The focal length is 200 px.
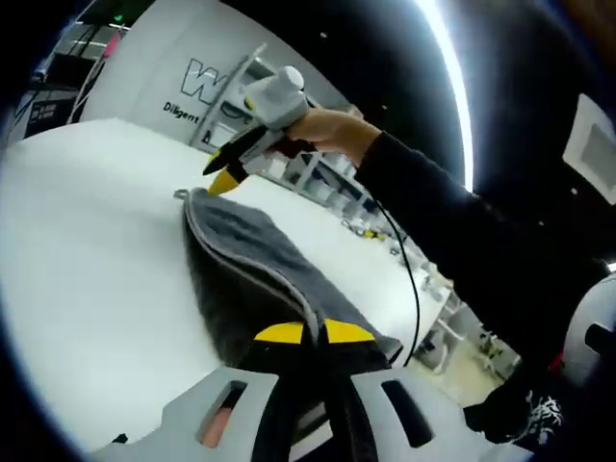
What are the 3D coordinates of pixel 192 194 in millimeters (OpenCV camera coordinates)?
(-190, -56, 280)

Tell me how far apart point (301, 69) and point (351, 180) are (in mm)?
2108

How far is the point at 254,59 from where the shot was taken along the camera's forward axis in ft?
5.157

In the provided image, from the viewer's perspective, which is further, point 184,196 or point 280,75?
point 184,196

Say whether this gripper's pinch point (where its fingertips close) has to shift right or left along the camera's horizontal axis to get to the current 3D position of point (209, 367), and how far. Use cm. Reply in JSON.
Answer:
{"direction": "left", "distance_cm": 6.5}

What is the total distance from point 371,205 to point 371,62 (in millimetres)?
3112

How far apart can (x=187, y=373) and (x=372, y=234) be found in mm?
1199

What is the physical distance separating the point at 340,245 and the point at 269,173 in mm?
2272

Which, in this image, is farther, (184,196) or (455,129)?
(455,129)

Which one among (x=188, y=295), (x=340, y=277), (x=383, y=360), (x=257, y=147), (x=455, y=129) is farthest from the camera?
(x=455, y=129)

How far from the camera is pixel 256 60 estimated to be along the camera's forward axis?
1605 millimetres

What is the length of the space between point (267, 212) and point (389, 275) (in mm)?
449

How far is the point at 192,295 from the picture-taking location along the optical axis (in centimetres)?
14.9

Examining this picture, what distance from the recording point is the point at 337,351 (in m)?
0.075

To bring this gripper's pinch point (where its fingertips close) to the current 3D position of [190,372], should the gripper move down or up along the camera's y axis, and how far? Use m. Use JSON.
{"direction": "down", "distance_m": 0.037}

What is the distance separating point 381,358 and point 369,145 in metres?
0.266

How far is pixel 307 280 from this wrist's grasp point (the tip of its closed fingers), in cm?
12.4

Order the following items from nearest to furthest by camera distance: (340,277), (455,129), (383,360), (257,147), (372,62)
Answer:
(383,360) → (257,147) → (340,277) → (372,62) → (455,129)

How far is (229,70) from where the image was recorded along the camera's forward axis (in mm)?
1981

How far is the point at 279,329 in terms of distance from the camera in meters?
0.093

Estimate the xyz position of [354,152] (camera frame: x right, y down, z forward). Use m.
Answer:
(0.062, -0.113, 0.277)

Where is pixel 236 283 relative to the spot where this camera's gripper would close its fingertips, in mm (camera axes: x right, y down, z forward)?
(-66, -2, 48)

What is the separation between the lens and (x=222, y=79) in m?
2.008

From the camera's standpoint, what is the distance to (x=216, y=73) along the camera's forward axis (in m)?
1.902

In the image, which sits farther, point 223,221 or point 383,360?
point 223,221

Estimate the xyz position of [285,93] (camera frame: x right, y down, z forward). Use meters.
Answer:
(-0.032, -0.163, 0.203)

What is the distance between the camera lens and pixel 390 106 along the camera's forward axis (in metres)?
2.940
